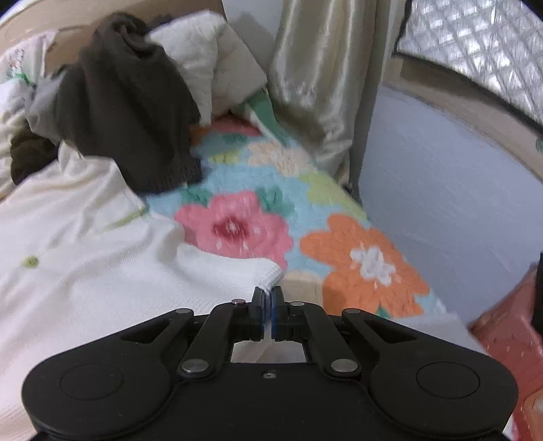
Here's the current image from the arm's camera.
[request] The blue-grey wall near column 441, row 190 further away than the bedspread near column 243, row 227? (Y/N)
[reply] Y
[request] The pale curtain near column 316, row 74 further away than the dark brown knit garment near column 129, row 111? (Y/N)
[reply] Y
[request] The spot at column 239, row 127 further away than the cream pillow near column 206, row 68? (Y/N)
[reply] Y
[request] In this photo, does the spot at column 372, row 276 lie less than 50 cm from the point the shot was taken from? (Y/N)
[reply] Y
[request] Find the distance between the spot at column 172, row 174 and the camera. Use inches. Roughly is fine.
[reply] 14 in
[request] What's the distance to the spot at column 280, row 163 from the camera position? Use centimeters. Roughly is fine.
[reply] 45 cm
